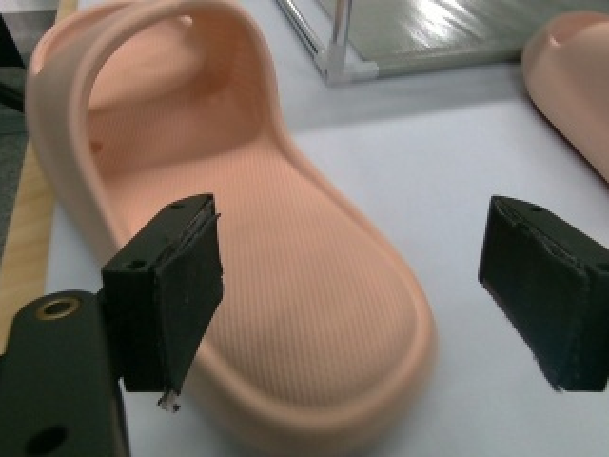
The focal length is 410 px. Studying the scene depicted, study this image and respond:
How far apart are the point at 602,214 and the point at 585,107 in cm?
6.3

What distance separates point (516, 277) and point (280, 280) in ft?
0.252

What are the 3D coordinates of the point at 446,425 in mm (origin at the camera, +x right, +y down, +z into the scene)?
(52, 72, 147)

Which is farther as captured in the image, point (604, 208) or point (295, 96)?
point (295, 96)

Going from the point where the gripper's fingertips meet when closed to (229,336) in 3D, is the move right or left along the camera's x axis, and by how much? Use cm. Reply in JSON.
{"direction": "left", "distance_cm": 3.9}

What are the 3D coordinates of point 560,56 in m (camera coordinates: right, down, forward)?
(0.156, -0.105, 0.242)

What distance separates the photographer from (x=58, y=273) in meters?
0.180

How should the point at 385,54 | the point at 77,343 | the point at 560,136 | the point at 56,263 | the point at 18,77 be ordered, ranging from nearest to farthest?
the point at 77,343
the point at 56,263
the point at 560,136
the point at 385,54
the point at 18,77

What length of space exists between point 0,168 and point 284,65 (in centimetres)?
122.0

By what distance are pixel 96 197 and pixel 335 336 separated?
9.9 centimetres

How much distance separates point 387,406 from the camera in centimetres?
12.3

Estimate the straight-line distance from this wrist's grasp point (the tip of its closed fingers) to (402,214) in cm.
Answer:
10.2

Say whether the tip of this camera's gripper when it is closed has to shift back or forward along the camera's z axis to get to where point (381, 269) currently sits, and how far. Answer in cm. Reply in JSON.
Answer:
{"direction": "forward", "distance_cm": 3.6}

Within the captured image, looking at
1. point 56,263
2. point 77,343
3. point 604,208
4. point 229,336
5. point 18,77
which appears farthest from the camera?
point 18,77

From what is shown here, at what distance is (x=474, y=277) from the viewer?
0.612 ft

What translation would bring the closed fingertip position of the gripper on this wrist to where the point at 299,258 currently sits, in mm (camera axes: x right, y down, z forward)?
(-17, 3, 36)

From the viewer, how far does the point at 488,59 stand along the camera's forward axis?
295 mm

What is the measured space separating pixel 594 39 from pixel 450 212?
0.136 metres

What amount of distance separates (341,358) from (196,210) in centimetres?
6.4

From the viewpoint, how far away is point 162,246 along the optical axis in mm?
80

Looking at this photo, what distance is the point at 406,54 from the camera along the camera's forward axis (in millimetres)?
287

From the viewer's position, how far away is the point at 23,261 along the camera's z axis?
0.681 feet

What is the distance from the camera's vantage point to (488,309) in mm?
177

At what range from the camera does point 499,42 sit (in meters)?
0.306

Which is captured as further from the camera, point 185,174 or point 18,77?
point 18,77

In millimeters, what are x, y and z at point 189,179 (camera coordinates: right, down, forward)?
(-50, -21, 183)

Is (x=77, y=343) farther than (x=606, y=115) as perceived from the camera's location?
No
